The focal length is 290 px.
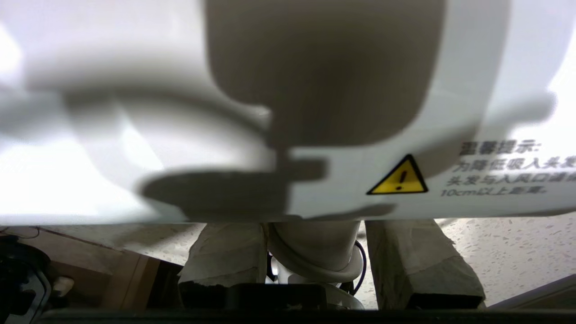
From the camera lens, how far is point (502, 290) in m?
0.238

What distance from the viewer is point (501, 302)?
0.254 meters

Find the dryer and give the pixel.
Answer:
(315, 112)

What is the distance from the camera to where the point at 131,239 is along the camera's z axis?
16.4 cm

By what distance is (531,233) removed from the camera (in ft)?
0.600

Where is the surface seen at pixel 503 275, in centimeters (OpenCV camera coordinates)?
(16.2, 8.6, 21.9)

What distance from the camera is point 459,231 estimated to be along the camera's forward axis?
176 mm

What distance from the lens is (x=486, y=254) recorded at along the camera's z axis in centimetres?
19.7

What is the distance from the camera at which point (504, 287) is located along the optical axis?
0.234 m

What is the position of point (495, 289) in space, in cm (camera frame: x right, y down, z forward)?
(16.7, 10.4, 23.6)

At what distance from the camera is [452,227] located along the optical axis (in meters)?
0.174
